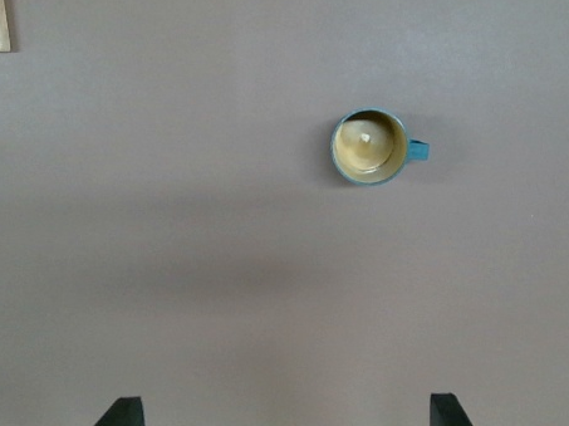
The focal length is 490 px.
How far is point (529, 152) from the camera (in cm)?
59.8
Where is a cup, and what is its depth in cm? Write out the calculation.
Position in the image: (373, 146)
Edge pixels: (335, 166), (405, 126)
Span in pixels = √((405 - 335)² + (166 - 126)²) = 81 px
Actual span ≈ 9.5 cm
Depth = focal length · actual span / span in pixels = 490 · 9.5 / 81 = 57.5 cm
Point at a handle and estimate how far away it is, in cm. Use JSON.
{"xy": [418, 150], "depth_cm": 53.5}
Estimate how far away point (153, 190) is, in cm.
62.9
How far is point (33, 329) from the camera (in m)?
0.68
